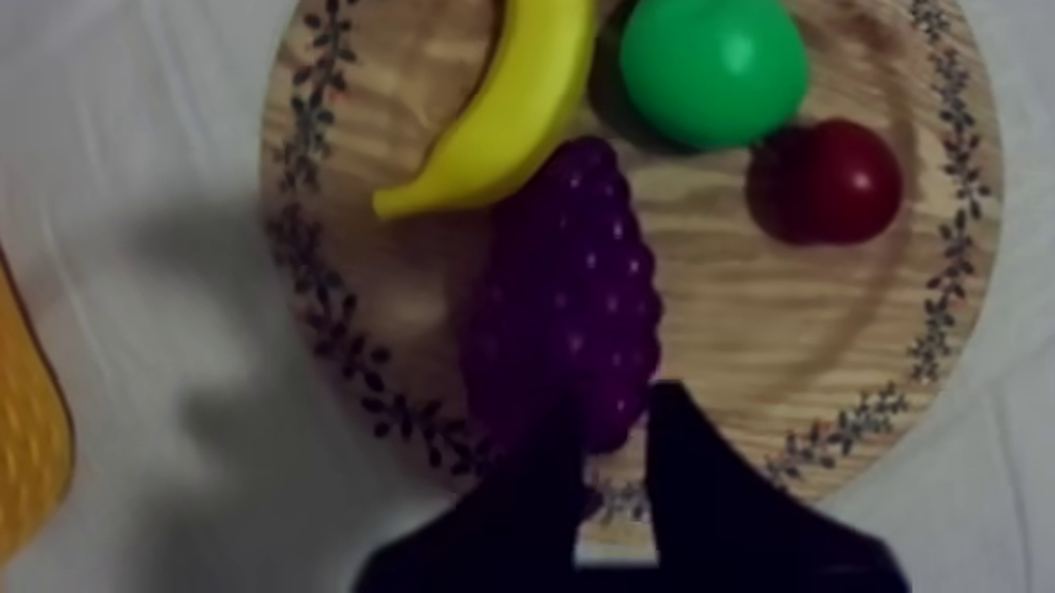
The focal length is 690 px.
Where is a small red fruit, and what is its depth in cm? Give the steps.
Location: (838, 182)
Edges: (825, 121), (825, 244)
Apparent size = 244 - 121 = 123 px
True size ≈ 4.7 cm
Depth = focal length × true size / apparent size = 690 × 4.7 / 123 = 26.4 cm
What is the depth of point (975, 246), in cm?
28.9
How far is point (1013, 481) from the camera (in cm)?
30.9
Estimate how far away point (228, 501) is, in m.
0.256
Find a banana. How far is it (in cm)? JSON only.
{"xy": [508, 75], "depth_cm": 23.5}
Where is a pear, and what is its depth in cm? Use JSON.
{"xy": [713, 52], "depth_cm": 21.9}
